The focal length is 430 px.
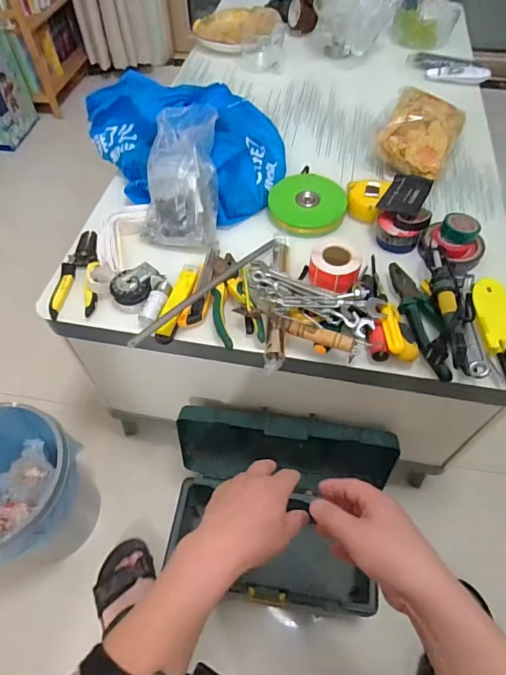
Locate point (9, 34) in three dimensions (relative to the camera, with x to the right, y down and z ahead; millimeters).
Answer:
(-835, -1038, 1482)

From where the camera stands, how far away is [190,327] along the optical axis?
0.589 metres

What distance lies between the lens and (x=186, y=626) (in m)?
0.322

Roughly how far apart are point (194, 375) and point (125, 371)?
140 mm

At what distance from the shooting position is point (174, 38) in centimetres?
195.3

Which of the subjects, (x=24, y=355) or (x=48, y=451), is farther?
(x=24, y=355)

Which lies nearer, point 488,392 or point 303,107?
point 488,392

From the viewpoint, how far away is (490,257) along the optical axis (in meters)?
0.688

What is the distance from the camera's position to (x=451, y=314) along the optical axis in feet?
1.745

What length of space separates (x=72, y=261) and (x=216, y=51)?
710 mm

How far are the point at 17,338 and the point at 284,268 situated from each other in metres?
0.938

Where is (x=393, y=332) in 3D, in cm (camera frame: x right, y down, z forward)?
(17.6, -0.7, 54.3)

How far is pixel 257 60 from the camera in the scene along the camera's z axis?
1.013 meters

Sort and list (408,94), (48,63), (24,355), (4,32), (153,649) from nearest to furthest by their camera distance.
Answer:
(153,649) → (408,94) → (24,355) → (4,32) → (48,63)

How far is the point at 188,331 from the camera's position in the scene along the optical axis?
1.933 ft

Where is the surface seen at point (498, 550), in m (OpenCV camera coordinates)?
(0.476, 0.413, 0.837)

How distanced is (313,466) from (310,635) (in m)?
0.334

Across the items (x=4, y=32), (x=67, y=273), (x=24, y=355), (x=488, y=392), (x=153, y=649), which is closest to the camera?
(x=153, y=649)

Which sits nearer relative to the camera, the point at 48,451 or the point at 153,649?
the point at 153,649

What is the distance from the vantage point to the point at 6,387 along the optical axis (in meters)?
1.173

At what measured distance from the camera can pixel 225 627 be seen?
748 mm

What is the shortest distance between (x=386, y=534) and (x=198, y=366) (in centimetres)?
59.5

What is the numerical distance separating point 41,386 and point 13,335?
176 millimetres
